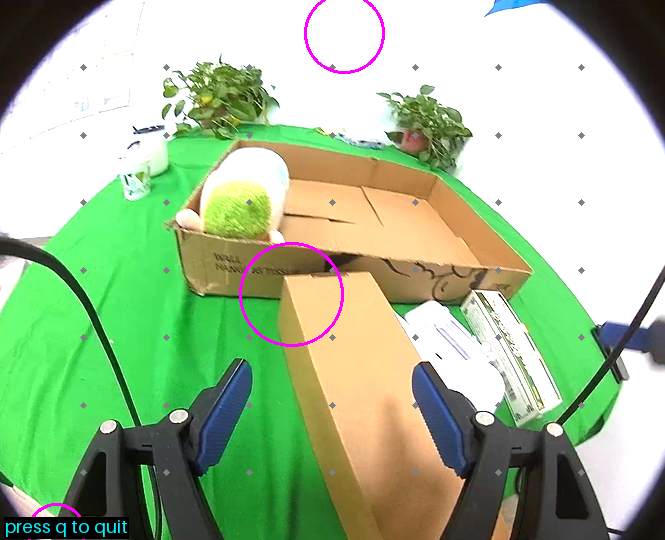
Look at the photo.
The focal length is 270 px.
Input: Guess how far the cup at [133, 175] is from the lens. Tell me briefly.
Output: Estimated at 0.347 m.
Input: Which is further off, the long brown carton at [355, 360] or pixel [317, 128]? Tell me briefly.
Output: Pixel [317, 128], by depth.
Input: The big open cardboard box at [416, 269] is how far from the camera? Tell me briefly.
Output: Depth: 0.264 m.
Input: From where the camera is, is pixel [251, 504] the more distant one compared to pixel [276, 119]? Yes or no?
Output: no
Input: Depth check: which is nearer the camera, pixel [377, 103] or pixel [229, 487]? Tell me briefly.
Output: Pixel [229, 487].
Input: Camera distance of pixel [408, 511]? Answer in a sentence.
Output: It's about 0.088 m away.
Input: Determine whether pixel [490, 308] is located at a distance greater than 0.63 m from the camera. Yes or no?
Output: no
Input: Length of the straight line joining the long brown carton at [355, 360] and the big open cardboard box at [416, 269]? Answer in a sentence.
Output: I'd say 0.137 m.
